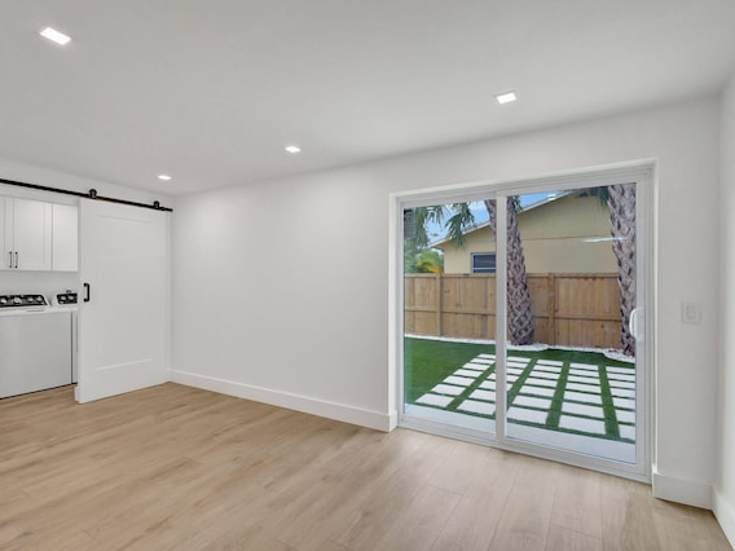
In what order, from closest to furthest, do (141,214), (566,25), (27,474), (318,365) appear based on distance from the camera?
(566,25) → (27,474) → (318,365) → (141,214)

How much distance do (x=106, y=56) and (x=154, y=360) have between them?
3921 millimetres

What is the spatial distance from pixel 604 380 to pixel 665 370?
499 millimetres

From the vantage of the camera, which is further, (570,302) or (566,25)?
(570,302)

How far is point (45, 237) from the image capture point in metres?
5.00

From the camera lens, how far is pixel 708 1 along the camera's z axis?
1.58 m

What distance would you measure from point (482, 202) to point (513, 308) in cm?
91

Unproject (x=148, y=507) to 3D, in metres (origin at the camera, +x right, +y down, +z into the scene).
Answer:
(-1.28, 1.36, 2.28)

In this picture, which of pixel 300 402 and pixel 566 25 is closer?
pixel 566 25

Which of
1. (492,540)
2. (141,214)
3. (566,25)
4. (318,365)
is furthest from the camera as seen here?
(141,214)

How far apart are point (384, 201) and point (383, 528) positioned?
2.48 metres

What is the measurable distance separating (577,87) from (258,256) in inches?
128

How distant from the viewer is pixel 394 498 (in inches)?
96.0

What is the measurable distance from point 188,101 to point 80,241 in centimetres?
274

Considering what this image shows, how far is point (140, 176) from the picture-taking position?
408 centimetres

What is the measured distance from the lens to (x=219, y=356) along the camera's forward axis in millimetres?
4623

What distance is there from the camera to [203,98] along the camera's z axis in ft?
7.73

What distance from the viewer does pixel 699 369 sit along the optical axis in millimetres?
2422

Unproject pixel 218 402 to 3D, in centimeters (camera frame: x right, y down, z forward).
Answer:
(-161, 137, 421)

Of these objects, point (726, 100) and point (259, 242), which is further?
point (259, 242)

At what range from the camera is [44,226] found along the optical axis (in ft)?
16.4

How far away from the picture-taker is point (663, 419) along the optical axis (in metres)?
2.51

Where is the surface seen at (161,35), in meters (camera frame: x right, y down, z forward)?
(-0.91, -1.06, 1.72)
